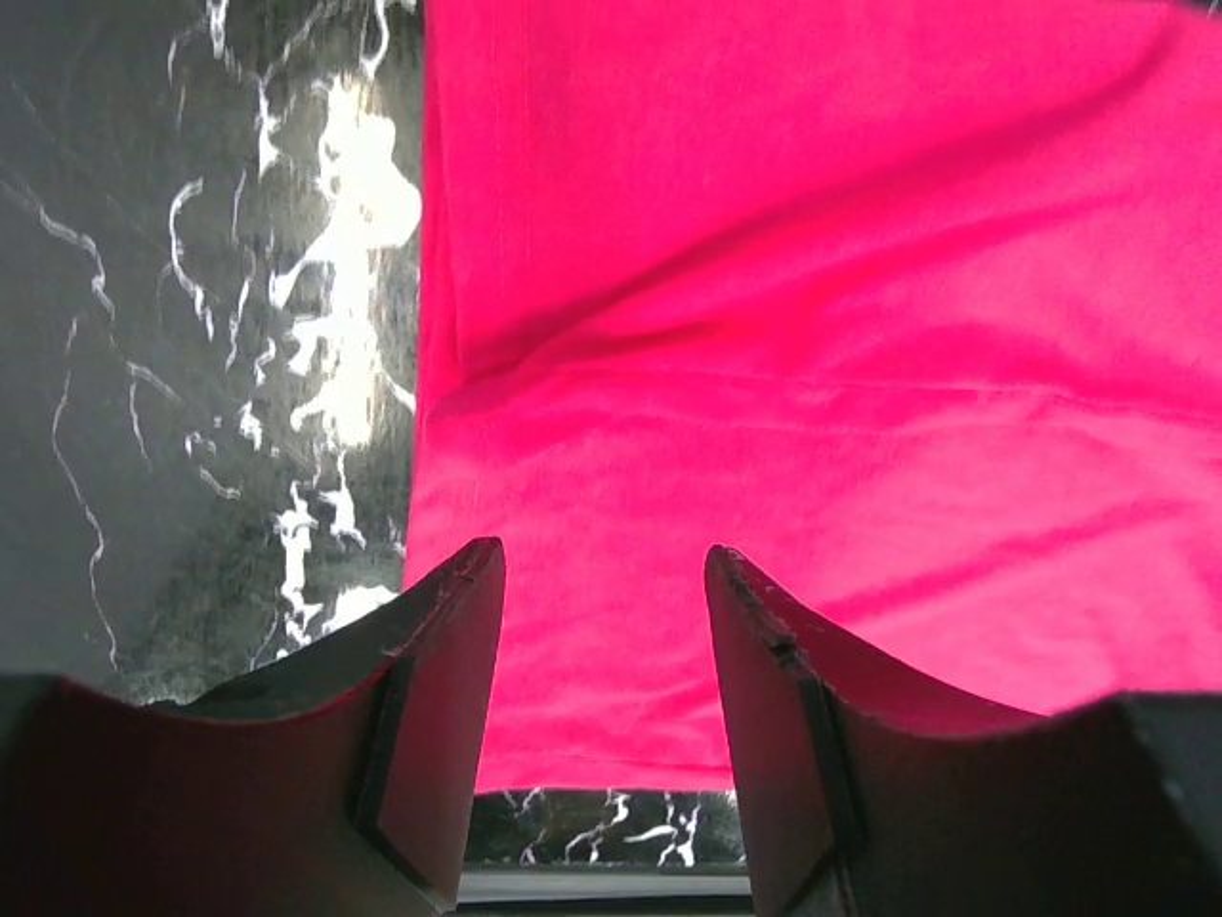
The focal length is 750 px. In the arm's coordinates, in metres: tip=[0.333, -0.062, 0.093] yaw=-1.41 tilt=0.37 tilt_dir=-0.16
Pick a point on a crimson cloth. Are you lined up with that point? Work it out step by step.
Crimson cloth: at (837, 287)
Going straight down, the gripper lands at: (574, 395)
Gap right in the picture ≈ 0.072 m
Gap up in the picture ≈ 0.033 m
Picture right, in the arm's axes = (cos(yaw), sin(yaw)) = (cos(-1.41), sin(-1.41)) = (0.160, -0.987)
Picture up, in the arm's axes = (-sin(yaw), cos(yaw)) = (0.987, 0.160)
Move = gap right * picture right + gap up * picture up = 0.072 * (0.160, -0.987) + 0.033 * (0.987, 0.160) = (0.044, -0.066) m
Target = tip + move = (0.333, -0.062) + (0.044, -0.066) = (0.377, -0.128) m
Distance to move = sqrt(0.044^2 + (-0.066)^2) = 0.079 m
Lined up (within 0.02 m)? 0.079 >= 0.02, so no
